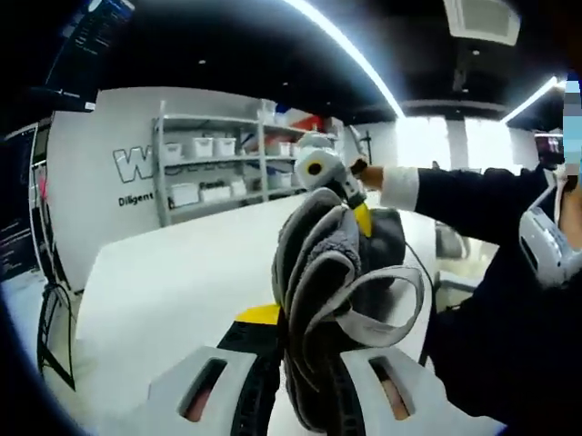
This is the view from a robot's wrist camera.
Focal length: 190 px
I want to know how far the shelf rack at pixel (217, 168) is from the camera. Use metres.

approx. 2.87 m

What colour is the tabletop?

The tabletop is white.

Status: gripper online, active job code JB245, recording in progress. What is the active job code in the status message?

JB245

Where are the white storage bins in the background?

On the shelves

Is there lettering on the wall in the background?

Yes, there is dark lettering on the wall.

Work out whether the surface at (215, 280) or the surface at (194, 165) is the more distant one.

the surface at (194, 165)

Find out if the surface at (251, 219) is farther than 2 m from the camera
True or false?

false

Can you tell me whether the white table at pixel (172, 281) or the surface at (205, 182) is closer to the camera?

the white table at pixel (172, 281)

